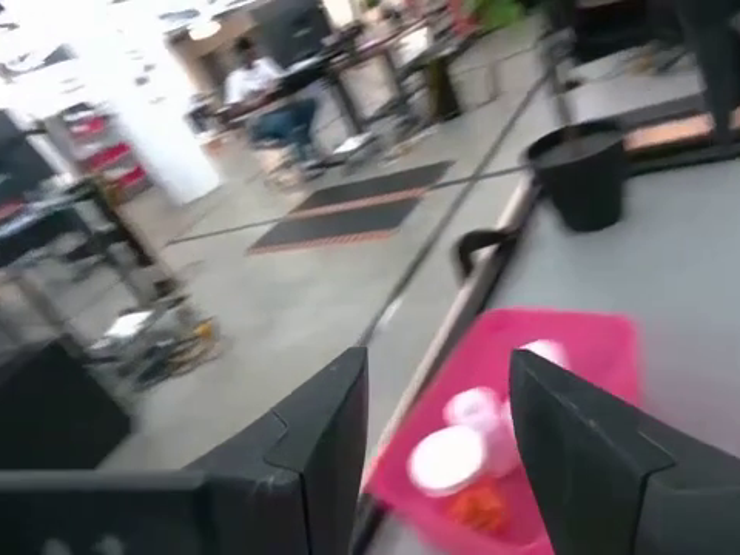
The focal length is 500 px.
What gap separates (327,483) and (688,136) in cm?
71.6

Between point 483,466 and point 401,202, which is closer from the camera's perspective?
point 483,466

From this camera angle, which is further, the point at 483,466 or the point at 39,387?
the point at 39,387

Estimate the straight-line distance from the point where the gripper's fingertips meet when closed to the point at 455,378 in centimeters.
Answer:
28.7

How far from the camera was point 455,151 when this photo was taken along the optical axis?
3629 millimetres

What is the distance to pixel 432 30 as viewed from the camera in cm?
385.6

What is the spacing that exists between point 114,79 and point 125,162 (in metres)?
0.757

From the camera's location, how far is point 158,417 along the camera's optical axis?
7.739 feet

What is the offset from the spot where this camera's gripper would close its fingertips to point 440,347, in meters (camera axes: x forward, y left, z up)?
(0.383, -0.054, -0.049)

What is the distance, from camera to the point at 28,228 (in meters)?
2.755

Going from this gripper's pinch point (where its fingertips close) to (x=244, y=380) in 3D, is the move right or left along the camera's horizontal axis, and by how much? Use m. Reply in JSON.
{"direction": "left", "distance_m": 0.582}

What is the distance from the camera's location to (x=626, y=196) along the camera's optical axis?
589 millimetres

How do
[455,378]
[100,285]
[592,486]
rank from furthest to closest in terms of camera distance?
[100,285] → [455,378] → [592,486]

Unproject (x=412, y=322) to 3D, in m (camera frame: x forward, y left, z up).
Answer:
(2.086, -0.180, -0.190)

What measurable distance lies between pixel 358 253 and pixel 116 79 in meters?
3.153

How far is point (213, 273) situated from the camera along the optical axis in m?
3.674

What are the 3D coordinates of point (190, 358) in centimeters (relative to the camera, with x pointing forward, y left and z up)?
(274.4, 96.8, -43.8)

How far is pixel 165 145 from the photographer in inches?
190.74

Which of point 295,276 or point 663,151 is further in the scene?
point 295,276

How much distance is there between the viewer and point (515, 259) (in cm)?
58.4

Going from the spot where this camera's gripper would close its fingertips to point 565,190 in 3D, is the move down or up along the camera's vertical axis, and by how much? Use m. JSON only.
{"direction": "up", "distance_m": 0.116}

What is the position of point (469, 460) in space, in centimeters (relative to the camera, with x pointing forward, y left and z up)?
(29.6, -6.0, -11.0)

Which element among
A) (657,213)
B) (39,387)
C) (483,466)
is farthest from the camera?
(39,387)

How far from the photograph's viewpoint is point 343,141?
14.683 feet

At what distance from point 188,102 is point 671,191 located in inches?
199.27

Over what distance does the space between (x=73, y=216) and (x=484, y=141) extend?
8.717 ft

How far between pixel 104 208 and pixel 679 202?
3.084 m
